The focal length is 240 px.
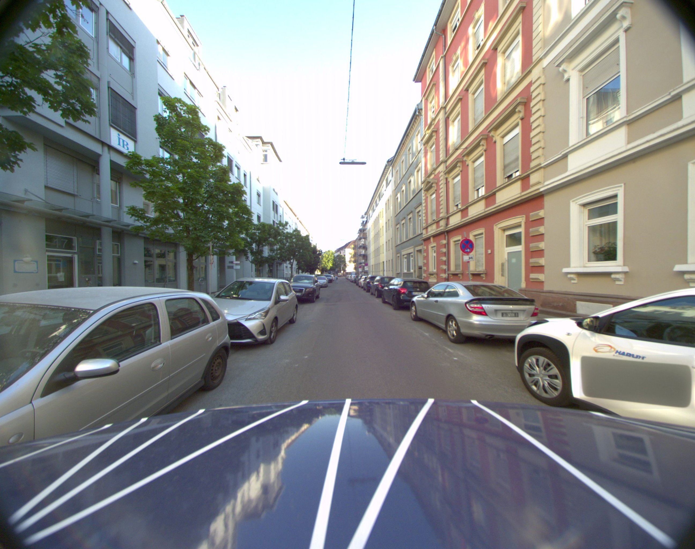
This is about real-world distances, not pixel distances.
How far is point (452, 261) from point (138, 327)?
15077 millimetres

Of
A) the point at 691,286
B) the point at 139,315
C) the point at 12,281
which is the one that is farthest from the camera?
the point at 12,281

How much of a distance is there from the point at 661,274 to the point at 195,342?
29.1ft

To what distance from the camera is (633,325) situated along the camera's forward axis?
211 cm

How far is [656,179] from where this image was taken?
205 inches

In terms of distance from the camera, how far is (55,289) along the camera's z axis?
10282mm

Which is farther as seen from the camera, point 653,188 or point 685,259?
point 653,188

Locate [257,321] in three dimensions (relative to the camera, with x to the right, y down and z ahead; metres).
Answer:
(-1.96, 0.95, 5.20)

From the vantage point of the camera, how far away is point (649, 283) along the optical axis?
536cm

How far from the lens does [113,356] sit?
2.06 meters

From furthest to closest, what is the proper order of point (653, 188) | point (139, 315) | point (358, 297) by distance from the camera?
point (358, 297), point (653, 188), point (139, 315)

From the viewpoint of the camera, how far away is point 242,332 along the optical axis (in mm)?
4959

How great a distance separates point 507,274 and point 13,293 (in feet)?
56.0

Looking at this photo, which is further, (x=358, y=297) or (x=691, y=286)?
(x=358, y=297)

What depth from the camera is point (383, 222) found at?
37.5m

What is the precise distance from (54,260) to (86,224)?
392 cm

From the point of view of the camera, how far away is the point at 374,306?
12729 millimetres

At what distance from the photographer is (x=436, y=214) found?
54.3 feet

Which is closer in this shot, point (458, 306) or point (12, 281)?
point (458, 306)

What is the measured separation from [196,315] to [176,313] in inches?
11.9

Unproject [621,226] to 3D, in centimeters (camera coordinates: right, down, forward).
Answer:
(655, -121, 587)

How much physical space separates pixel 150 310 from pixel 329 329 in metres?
5.42

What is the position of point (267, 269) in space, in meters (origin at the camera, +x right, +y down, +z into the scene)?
(-10.96, -1.00, 33.09)
